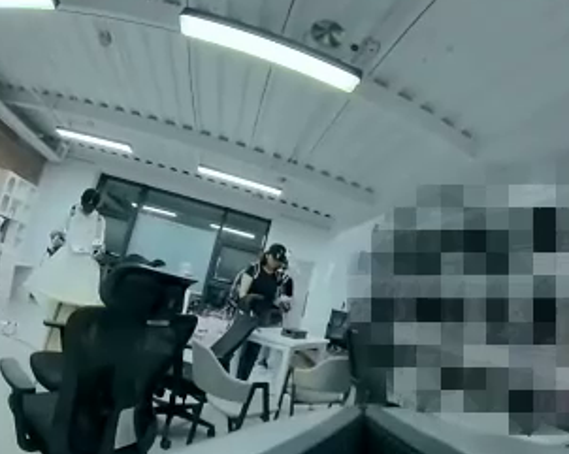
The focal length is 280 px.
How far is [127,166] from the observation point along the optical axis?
196.39 inches

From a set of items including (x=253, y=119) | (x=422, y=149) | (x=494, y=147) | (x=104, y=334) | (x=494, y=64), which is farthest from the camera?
(x=253, y=119)

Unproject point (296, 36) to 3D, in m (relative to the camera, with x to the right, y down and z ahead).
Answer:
(0.033, -1.406, 1.970)

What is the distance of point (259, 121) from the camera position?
3.215 m

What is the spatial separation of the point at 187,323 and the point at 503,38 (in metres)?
2.346

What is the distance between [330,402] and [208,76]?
301.5 centimetres

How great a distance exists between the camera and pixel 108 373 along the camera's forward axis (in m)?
0.829

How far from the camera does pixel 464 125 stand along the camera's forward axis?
2.198m

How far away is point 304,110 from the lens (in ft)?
9.210

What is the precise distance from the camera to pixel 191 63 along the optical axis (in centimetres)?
253.1

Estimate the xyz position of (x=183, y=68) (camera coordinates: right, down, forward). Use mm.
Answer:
(-995, -1498, 2629)

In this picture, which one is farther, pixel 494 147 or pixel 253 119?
pixel 253 119

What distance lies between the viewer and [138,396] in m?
0.945

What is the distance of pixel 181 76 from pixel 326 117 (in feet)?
4.870

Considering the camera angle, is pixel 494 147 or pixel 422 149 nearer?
pixel 494 147

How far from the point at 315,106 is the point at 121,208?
391.5 centimetres

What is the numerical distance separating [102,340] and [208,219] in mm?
4346

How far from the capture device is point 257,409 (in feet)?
4.757

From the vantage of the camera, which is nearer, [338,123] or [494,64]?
[494,64]

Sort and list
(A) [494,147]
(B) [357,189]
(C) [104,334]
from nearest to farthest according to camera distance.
(C) [104,334] → (A) [494,147] → (B) [357,189]

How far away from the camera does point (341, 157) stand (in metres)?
3.498

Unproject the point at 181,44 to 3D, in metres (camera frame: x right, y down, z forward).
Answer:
(-0.929, -1.563, 2.321)

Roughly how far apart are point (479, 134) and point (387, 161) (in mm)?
1175
